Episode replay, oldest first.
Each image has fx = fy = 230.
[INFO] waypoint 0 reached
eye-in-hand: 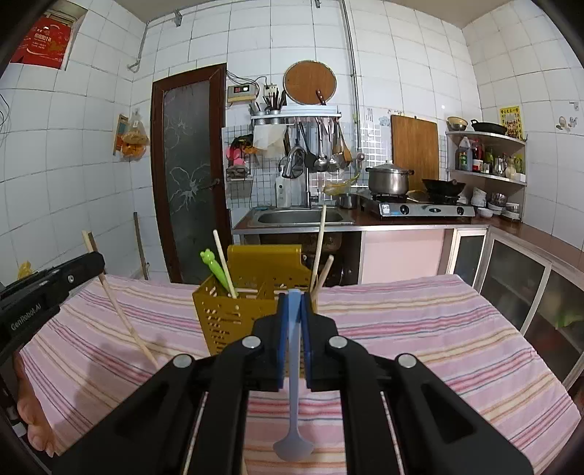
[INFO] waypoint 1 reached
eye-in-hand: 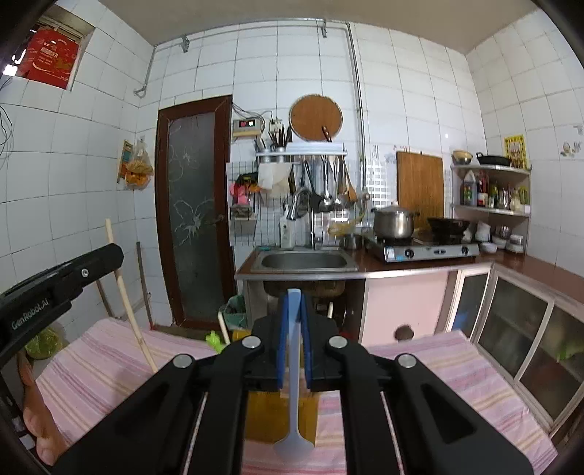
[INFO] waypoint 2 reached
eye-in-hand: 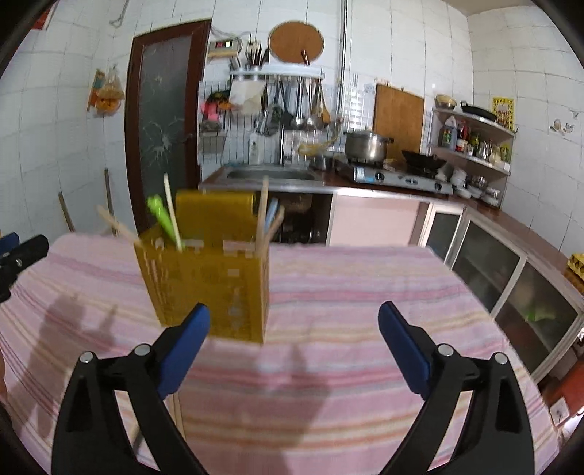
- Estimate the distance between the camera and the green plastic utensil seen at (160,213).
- That's 10.1 inches.
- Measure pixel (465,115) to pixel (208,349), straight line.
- Close to 76.6 inches.
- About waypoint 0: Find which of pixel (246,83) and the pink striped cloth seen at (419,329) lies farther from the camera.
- Farther: pixel (246,83)
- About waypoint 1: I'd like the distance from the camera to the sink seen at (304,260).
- Maybe 48.5 inches.
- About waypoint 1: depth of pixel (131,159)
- The camera is 53.5 inches from pixel (131,159).
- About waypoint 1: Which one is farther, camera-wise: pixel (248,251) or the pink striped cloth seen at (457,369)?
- Pixel (248,251) is the farther one.
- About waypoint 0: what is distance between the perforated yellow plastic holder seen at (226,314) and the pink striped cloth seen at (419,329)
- Around 12.5 inches, point to point.
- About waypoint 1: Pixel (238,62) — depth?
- It's 51.8 inches away.
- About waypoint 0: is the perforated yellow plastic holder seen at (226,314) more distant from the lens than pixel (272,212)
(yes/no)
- No
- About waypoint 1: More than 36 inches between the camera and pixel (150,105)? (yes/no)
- Yes
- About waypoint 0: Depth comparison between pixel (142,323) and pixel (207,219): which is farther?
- The farther one is pixel (207,219).
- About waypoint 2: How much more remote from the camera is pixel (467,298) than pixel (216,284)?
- My estimate is 3.8 inches.
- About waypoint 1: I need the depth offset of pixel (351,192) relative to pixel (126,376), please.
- About 44.0 inches further away.
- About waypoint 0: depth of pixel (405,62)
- Estimated at 47.7 inches.
